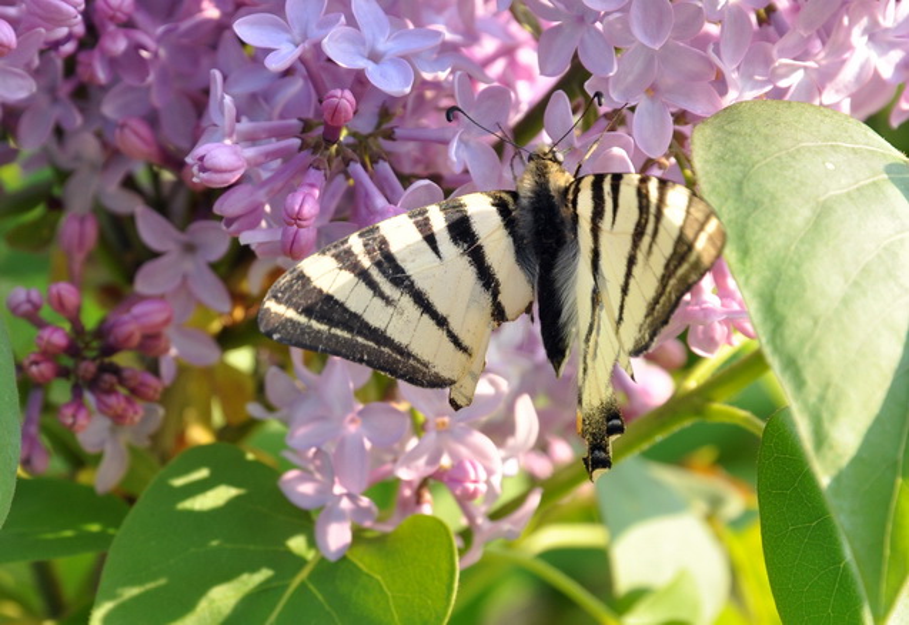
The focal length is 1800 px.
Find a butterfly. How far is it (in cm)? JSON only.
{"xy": [498, 277], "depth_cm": 24.2}
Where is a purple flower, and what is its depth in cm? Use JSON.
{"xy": [346, 425], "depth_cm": 25.4}
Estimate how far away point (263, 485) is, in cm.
26.6
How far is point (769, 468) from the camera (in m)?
0.228
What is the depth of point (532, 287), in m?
0.247
